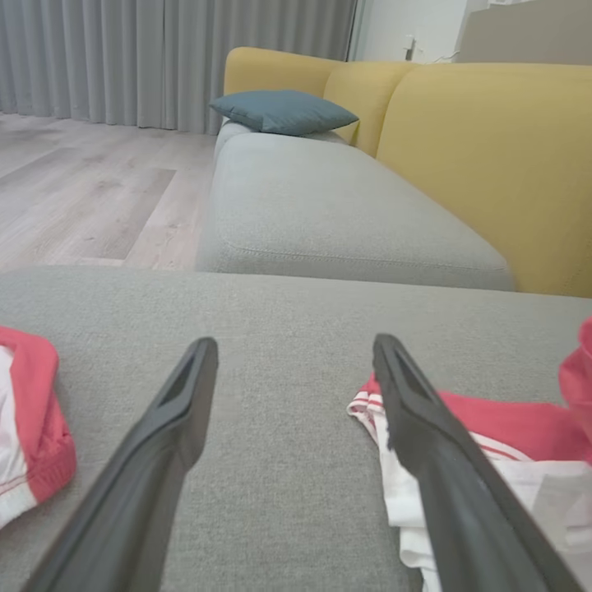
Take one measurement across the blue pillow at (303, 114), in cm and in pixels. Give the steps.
Physical size ≈ 65.3 cm
Edge pixels: (210, 104), (357, 120)
Apparent size = √((357 − 210)² + (120 − 104)²) = 148 px
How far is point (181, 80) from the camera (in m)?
3.27
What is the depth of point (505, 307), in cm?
46.4
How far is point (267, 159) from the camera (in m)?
1.07
